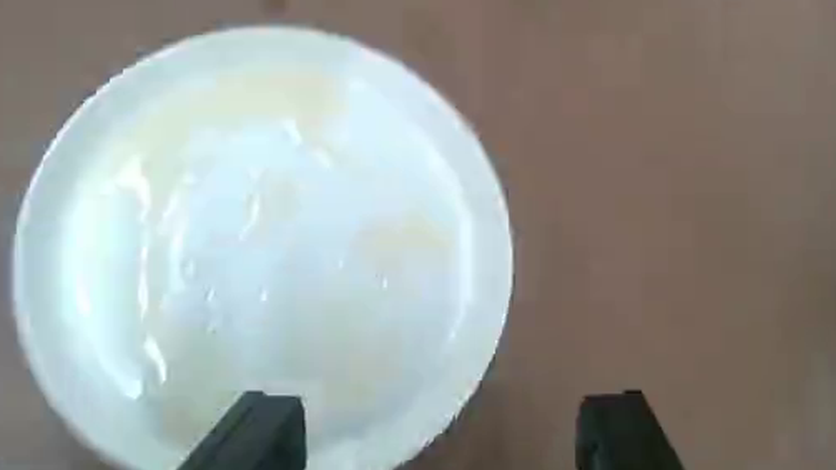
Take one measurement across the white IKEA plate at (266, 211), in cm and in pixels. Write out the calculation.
Actual span ≈ 18.2 cm
Edges: (16, 226), (509, 295)
Span in pixels = √((509 − 16)² + (295 − 226)²) = 498 px
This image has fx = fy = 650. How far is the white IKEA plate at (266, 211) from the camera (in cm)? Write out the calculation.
Distance from the camera = focal length × actual span ÷ span in pixels = 650 × 18.2 ÷ 498 = 23.8 cm
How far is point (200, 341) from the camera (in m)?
0.242
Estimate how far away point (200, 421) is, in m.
0.236
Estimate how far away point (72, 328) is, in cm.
22.0
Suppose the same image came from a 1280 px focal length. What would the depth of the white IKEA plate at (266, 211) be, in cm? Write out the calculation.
Distance from the camera = focal length × actual span ÷ span in pixels = 1280 × 18.2 ÷ 498 = 46.8 cm
